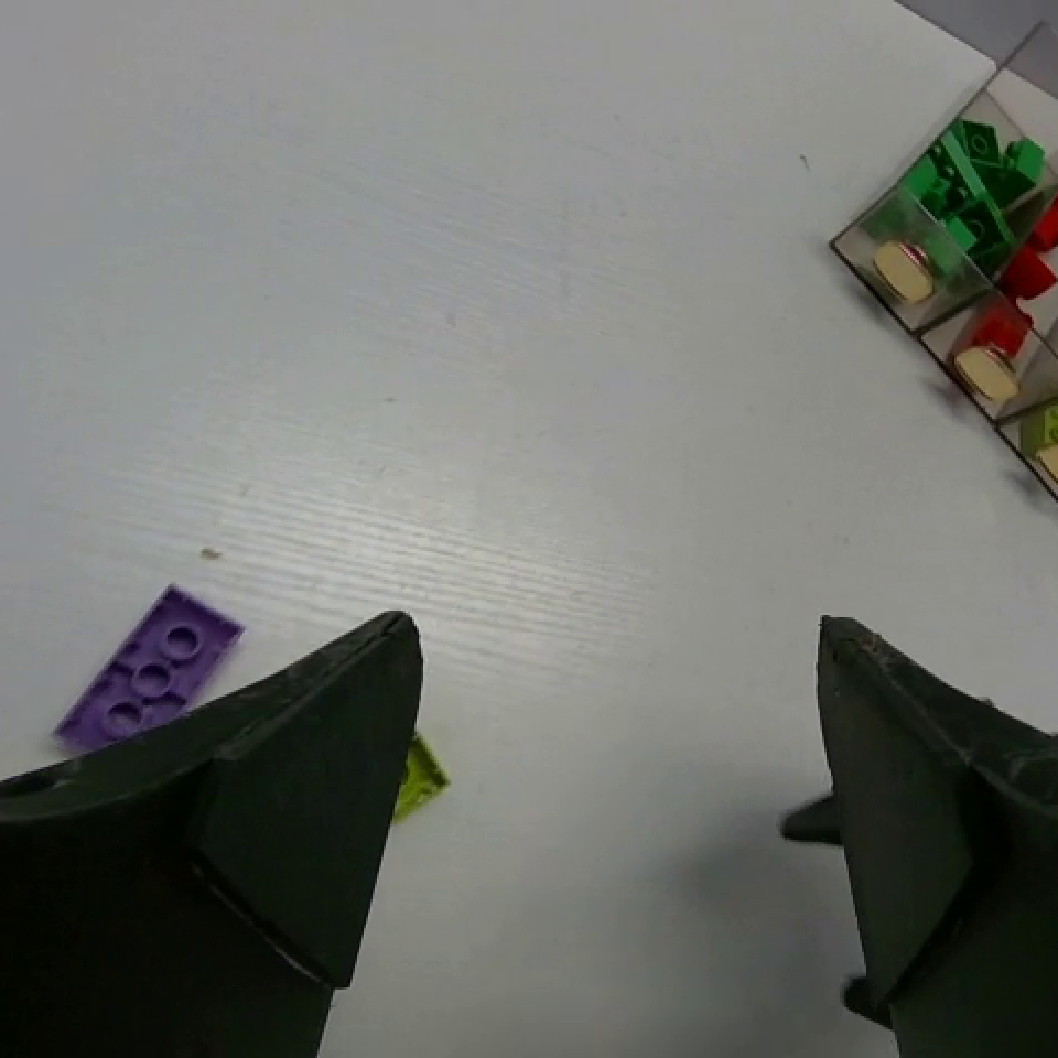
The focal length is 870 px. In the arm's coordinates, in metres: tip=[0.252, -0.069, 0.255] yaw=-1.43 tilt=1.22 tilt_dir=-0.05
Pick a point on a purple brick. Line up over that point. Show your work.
Purple brick: at (146, 684)
Spot straight below the gripper: (374, 725)
Gap right in the picture: about -0.084 m
Gap up in the picture: about 0.010 m
Picture right, in the arm's axes = (cos(yaw), sin(yaw)) = (cos(-1.43), sin(-1.43)) = (0.140, -0.990)
Picture up, in the arm's axes = (-sin(yaw), cos(yaw)) = (0.990, 0.140)
Move = gap right * picture right + gap up * picture up = -0.084 * (0.140, -0.990) + 0.010 * (0.990, 0.140) = (-0.002, 0.085) m
Goal = tip + move = (0.252, -0.069) + (-0.002, 0.085) = (0.250, 0.016) m
Length of the move = sqrt((-0.002)^2 + 0.085^2) = 0.085 m
Lined up before the move (within 0.02 m)? 0.085 >= 0.02, so no
